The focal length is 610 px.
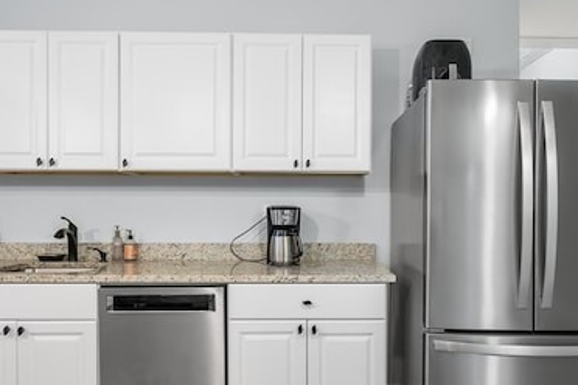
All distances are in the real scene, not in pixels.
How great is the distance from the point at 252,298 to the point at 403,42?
1770mm

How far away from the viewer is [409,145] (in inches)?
114

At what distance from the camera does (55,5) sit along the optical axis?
3.54m

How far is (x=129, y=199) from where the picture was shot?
3520mm

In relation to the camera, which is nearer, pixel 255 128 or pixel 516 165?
pixel 516 165

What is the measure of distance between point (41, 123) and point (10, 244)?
804mm

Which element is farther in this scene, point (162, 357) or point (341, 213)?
point (341, 213)

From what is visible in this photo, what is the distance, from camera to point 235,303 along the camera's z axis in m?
2.78

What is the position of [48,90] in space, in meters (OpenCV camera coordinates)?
(-1.22, -0.51, 3.15)

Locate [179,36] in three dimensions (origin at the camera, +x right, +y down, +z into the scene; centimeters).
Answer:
(-55, -79, 315)

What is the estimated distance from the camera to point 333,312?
280 centimetres

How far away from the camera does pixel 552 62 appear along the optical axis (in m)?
6.48

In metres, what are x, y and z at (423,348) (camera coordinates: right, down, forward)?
(0.57, 0.66, 2.54)

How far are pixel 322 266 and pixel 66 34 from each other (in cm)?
176

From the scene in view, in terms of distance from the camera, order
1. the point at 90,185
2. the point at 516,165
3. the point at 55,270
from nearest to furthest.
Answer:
the point at 516,165 < the point at 55,270 < the point at 90,185

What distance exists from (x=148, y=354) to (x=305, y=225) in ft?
3.90

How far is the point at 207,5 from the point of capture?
356 centimetres

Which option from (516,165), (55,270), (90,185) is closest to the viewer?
(516,165)

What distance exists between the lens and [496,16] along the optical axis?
360cm

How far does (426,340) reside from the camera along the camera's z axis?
250 centimetres

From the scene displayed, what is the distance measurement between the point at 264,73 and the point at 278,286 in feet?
3.60

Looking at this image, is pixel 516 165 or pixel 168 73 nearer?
pixel 516 165

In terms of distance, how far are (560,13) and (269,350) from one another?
2.80m
